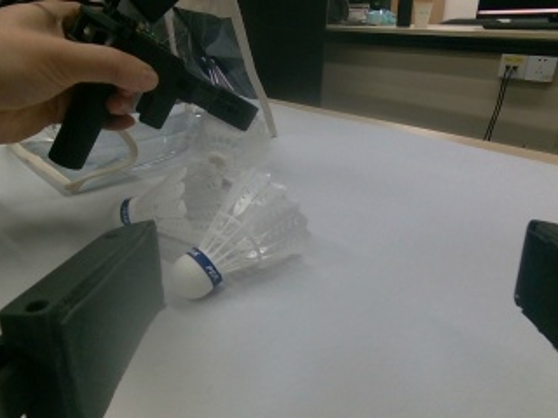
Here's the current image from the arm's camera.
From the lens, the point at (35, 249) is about 27.2 centimeters away.
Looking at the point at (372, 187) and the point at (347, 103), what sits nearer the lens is the point at (372, 187).
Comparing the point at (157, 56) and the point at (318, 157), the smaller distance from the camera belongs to the point at (157, 56).
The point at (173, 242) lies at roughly 26.6 centimeters from the camera.
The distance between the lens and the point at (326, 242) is 26.4 centimeters.
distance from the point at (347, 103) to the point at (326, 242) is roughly 169.3 centimeters
